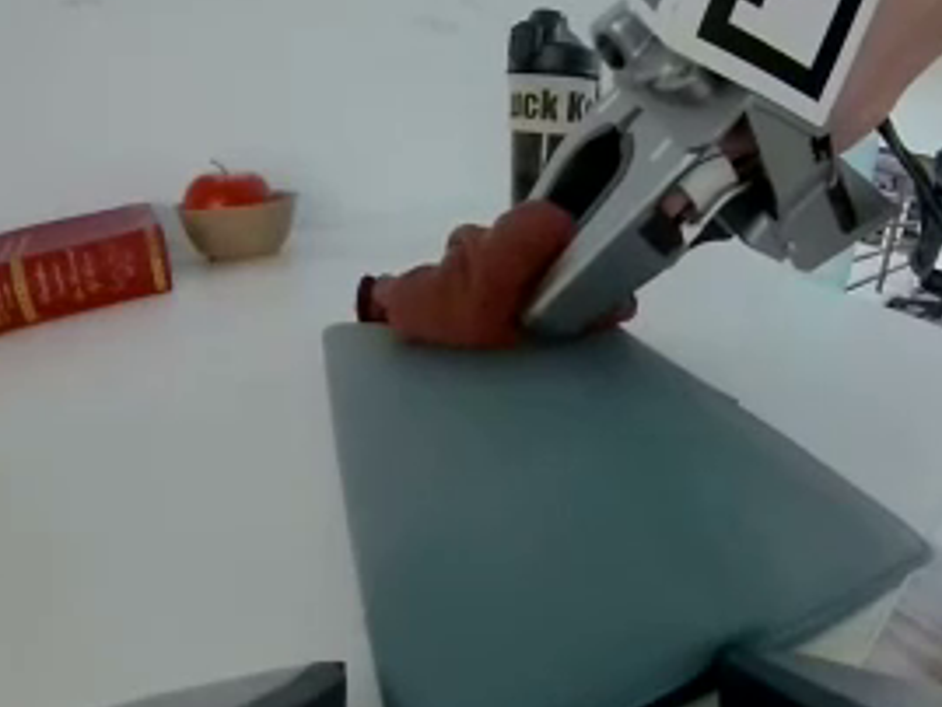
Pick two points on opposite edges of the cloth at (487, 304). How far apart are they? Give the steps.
Real span ≈ 5.7 cm
Edge pixels: (449, 237), (511, 347)
Span in the image = √((511 - 449)² + (347 - 237)²) = 126 px
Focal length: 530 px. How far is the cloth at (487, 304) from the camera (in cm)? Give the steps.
Distance from the camera = focal length · real span / span in the image = 530 · 5.7 / 126 = 24.0 cm
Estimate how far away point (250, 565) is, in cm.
14.3
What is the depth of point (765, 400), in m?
0.252
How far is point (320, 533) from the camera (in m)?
0.157
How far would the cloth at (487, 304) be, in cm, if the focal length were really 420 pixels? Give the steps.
Distance from the camera = focal length · real span / span in the image = 420 · 5.7 / 126 = 19.0 cm
